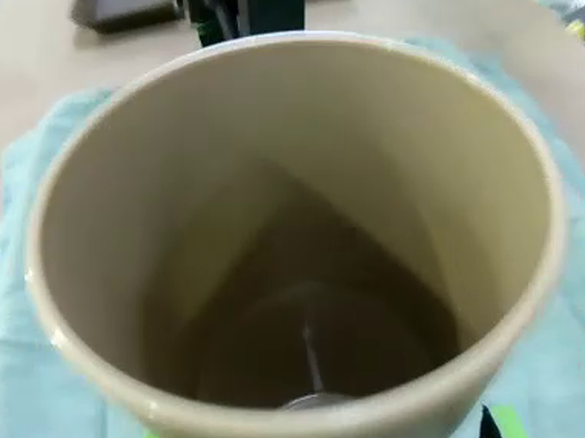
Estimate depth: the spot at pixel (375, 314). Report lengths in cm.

about 15.9 cm

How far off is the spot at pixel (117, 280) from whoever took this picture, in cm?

about 10.7 cm

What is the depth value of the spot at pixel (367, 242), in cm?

about 14.7 cm

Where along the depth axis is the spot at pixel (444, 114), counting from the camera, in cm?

about 10.9 cm

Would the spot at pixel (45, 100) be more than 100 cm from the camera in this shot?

no

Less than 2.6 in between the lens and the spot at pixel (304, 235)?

no

